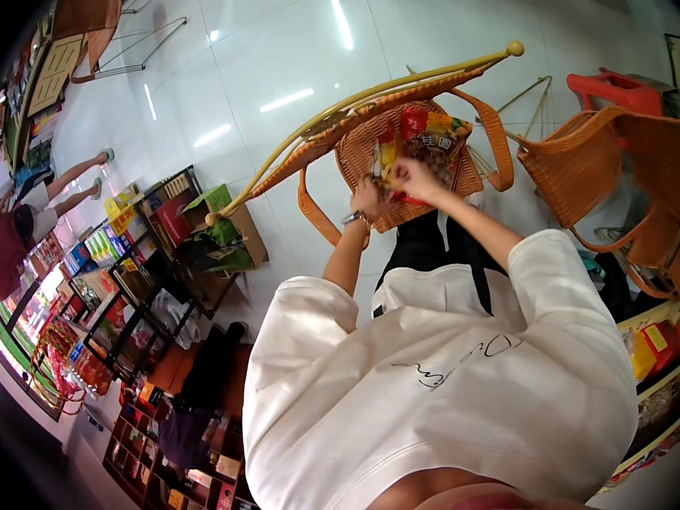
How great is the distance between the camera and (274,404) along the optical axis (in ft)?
0.759

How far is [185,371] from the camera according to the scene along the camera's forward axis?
2.150 meters

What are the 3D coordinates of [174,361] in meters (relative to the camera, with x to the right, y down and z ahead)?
(-1.785, 1.117, 2.194)

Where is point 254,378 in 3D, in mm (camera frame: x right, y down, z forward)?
(-98, 137, 257)

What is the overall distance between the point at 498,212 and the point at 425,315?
1.056m

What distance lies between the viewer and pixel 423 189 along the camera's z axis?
0.447 metres

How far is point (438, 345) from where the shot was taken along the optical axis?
29.3 cm

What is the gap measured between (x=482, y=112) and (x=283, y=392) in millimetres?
607

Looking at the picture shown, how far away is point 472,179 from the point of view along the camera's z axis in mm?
736

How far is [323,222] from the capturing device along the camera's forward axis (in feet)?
2.240

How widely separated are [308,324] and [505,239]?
34.7 cm

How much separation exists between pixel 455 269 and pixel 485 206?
0.814 m

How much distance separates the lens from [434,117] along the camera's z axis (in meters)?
0.627

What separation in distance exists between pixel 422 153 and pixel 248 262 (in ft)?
3.728

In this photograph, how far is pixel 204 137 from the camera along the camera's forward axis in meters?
1.302

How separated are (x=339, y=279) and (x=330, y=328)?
0.362ft

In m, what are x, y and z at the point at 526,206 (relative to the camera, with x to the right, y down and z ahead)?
(1.002, -0.268, 1.125)

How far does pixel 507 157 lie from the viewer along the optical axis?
492mm
